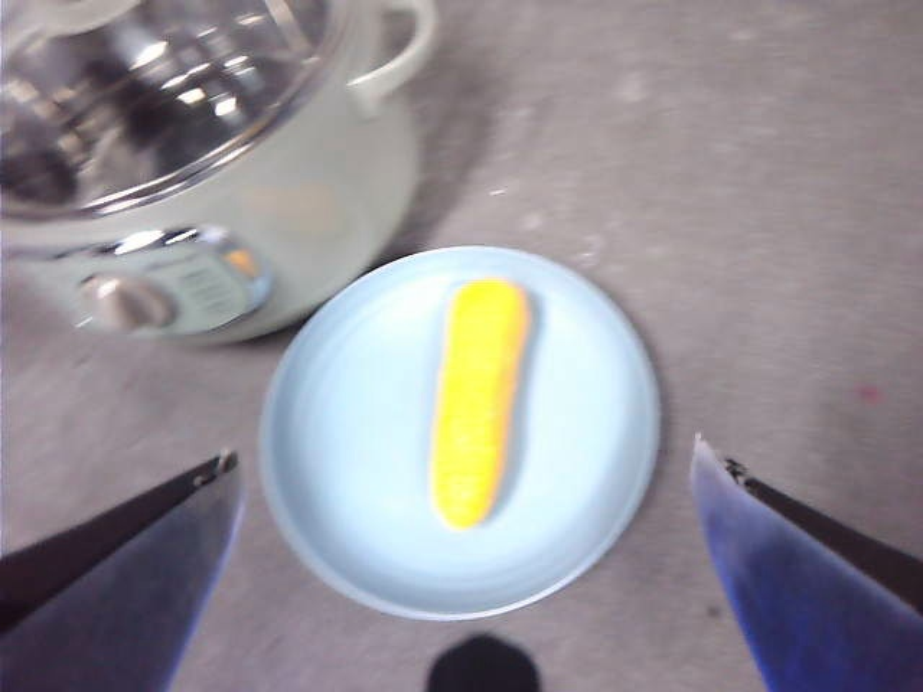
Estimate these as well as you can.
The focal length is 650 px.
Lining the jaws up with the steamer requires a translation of 11.1 centimetres to the left and 3.9 centimetres up.
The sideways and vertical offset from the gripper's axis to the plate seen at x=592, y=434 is 6.1 centimetres to the right and 9.0 centimetres down.
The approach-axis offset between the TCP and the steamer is 17.9 centimetres.
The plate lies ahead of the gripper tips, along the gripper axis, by 17.5 centimetres.
